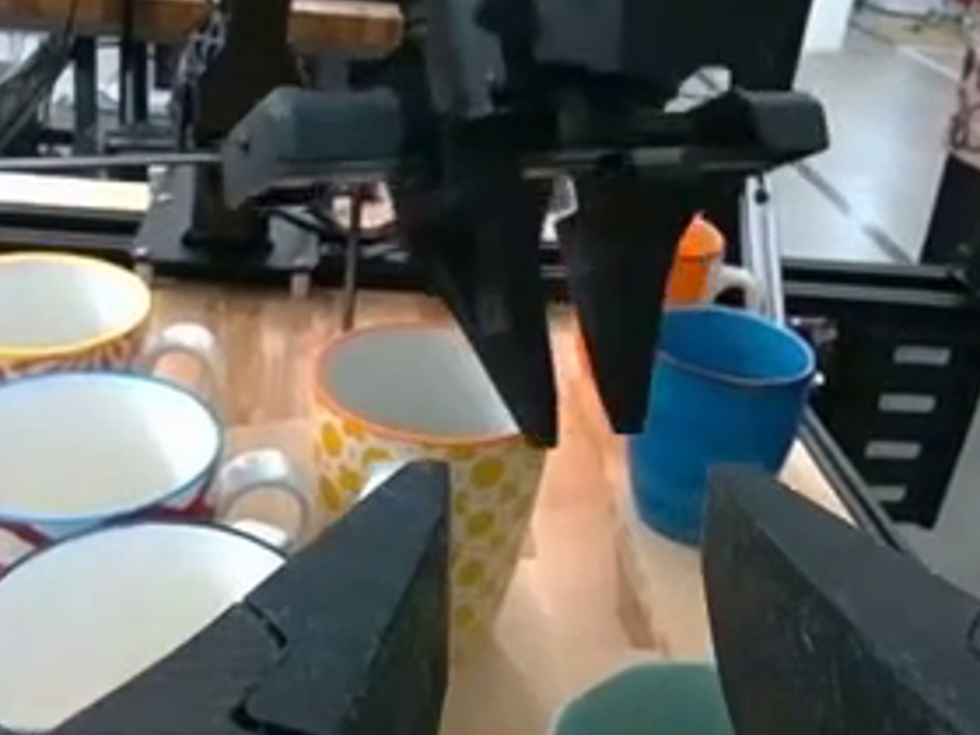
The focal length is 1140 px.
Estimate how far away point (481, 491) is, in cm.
40.6
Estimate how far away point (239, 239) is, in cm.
81.1
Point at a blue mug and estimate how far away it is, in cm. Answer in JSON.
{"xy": [705, 397], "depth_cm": 54.1}
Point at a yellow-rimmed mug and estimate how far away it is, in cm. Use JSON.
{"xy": [12, 313], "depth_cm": 41.0}
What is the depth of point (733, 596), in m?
0.097
